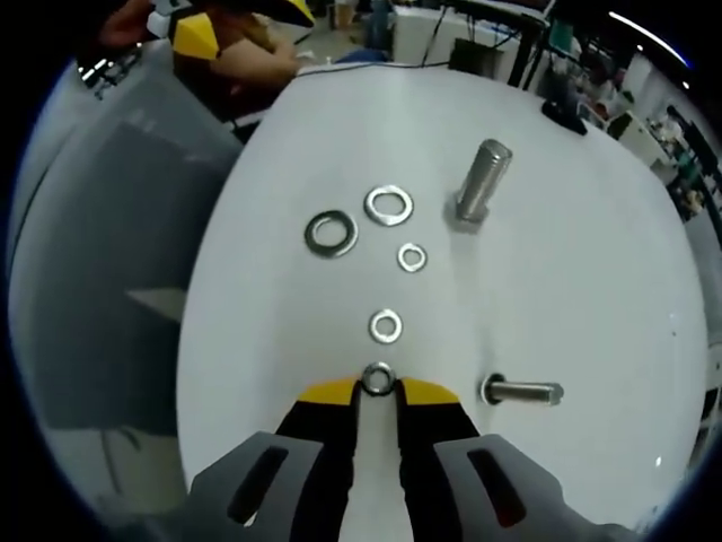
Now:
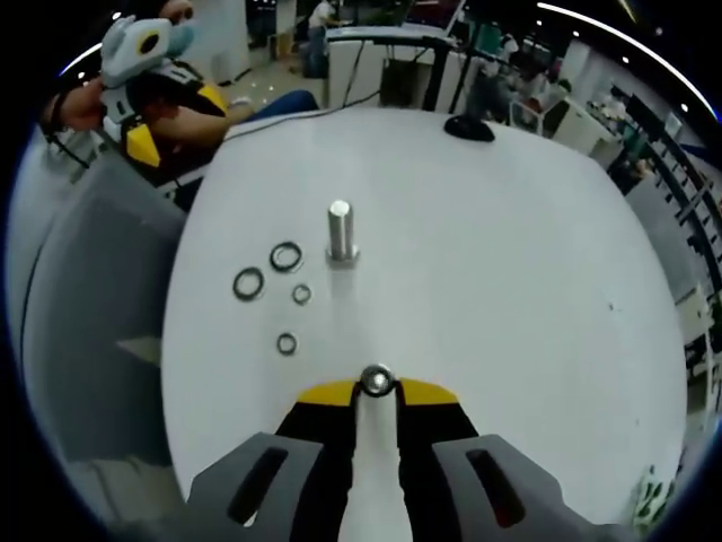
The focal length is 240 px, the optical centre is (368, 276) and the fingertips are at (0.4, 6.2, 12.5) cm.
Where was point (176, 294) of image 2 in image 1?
[216, 236]
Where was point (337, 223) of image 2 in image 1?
[485, 168]
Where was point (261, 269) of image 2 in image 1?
[348, 216]
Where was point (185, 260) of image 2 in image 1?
[234, 194]
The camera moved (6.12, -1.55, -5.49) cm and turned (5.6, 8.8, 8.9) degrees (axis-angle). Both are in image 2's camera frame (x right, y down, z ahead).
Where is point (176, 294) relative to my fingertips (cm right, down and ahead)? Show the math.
In image 1: (216, 236)
Lens distortion: too large to triangulate
Estimated depth: about 20.0 cm
Right of the camera: about -21.1 cm
Down from the camera: about 1.9 cm
Offset = (right, down, depth) - fingertips = (-21.1, 1.9, 20.0) - (0.4, 6.2, 12.5) = (-21.5, -4.3, 7.5) cm
Is that point where the fingertips would close? no
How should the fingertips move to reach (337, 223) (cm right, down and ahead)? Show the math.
In image 1: (485, 168)
Lens distortion: too large to triangulate
Estimated depth: about 17.8 cm
Right of the camera: about -2.4 cm
Down from the camera: about -4.1 cm
Offset = (right, down, depth) - fingertips = (-2.4, -4.1, 17.8) - (0.4, 6.2, 12.5) = (-2.8, -10.3, 5.3) cm
Is that point where the fingertips would close? no
